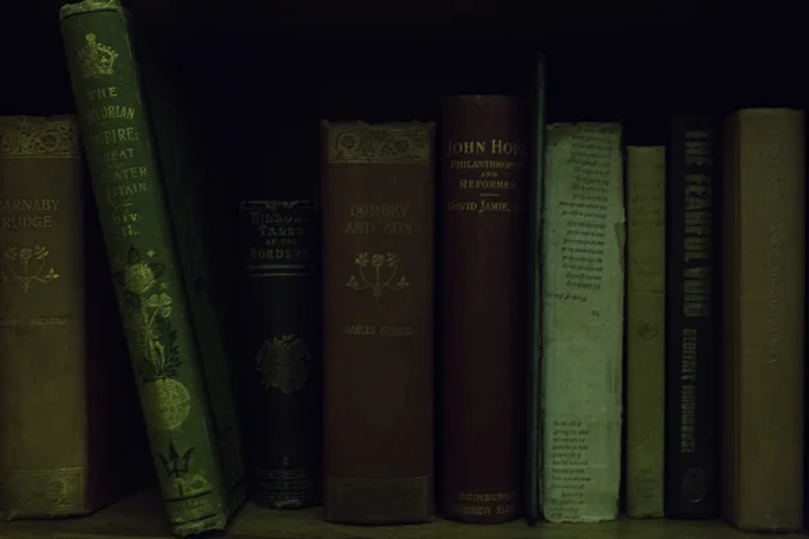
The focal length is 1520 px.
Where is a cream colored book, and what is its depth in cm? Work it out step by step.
Location: (581, 321)
Edges: (579, 520), (584, 124)
Apparent span = √((584 − 579)² + (520 − 124)²) = 396 px
Physical span ≈ 21.2 cm
Depth = focal length × physical span ÷ apparent span = 1520 × 21.2 ÷ 396 = 81.4 cm
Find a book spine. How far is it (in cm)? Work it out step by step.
Location: (537, 303)
Edges: (533, 522), (541, 57)
Apparent span = √((541 − 533)² + (522 − 57)²) = 465 px
Physical span ≈ 24.7 cm
Depth = focal length × physical span ÷ apparent span = 1520 × 24.7 ÷ 465 = 80.7 cm
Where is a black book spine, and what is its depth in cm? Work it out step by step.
Location: (692, 317)
Edges: (692, 119), (692, 515)
Apparent span = 515 − 119 = 396 px
Physical span ≈ 21.3 cm
Depth = focal length × physical span ÷ apparent span = 1520 × 21.3 ÷ 396 = 81.8 cm
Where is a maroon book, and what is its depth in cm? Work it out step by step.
Location: (484, 302)
Edges: (480, 520), (484, 96)
Apparent span = √((484 − 480)² + (520 − 96)²) = 424 px
Physical span ≈ 22.8 cm
Depth = focal length × physical span ÷ apparent span = 1520 × 22.8 ÷ 424 = 81.7 cm
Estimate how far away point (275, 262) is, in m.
0.84
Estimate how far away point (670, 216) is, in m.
0.81
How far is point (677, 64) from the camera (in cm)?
96.4
